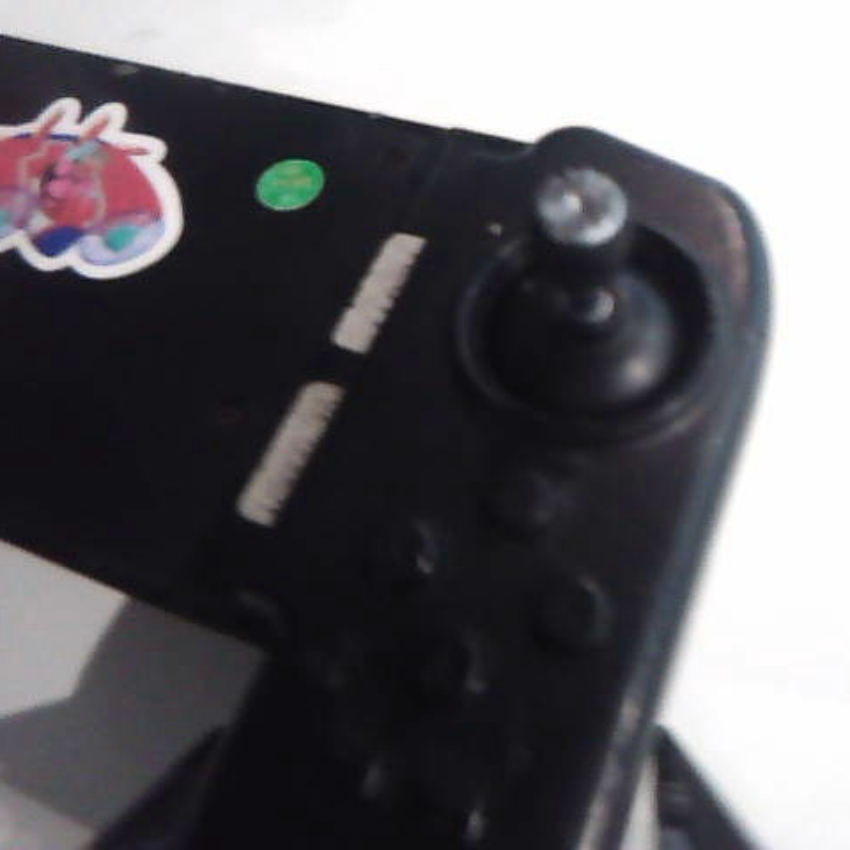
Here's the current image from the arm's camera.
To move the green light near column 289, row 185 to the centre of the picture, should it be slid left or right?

right

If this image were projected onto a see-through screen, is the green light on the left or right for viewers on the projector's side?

left

